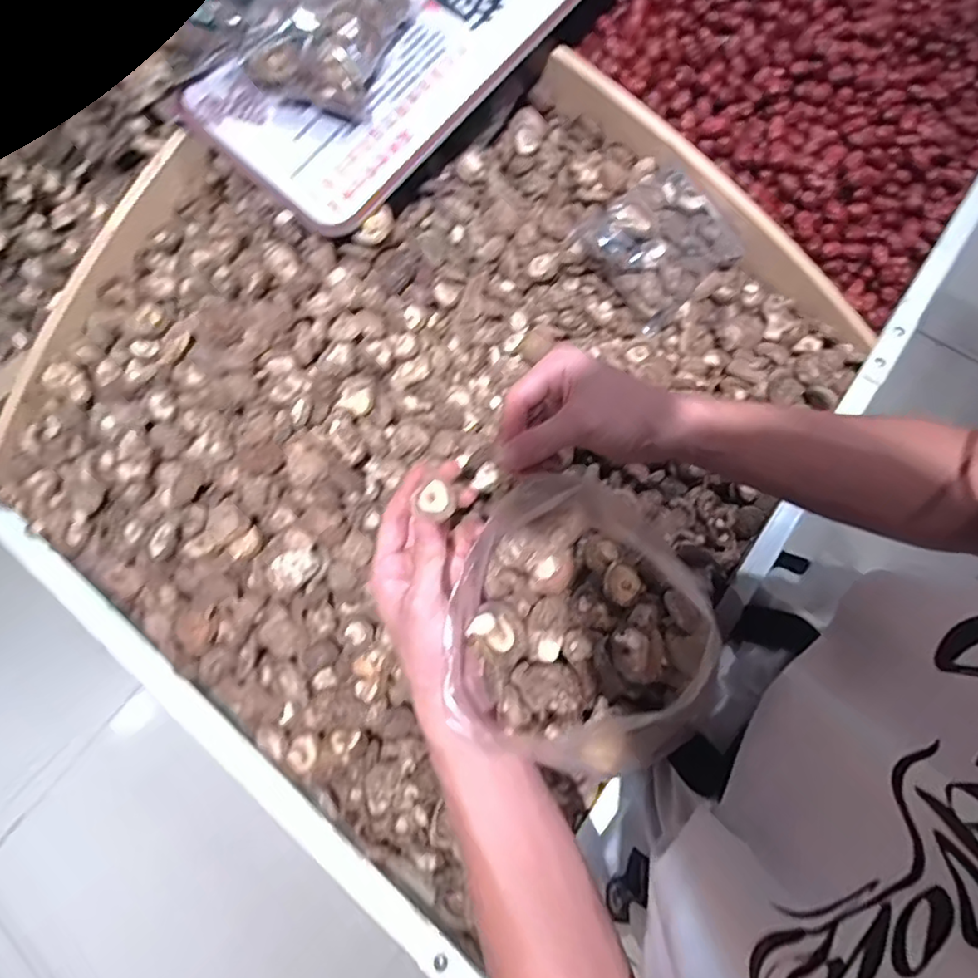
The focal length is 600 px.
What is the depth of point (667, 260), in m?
0.621
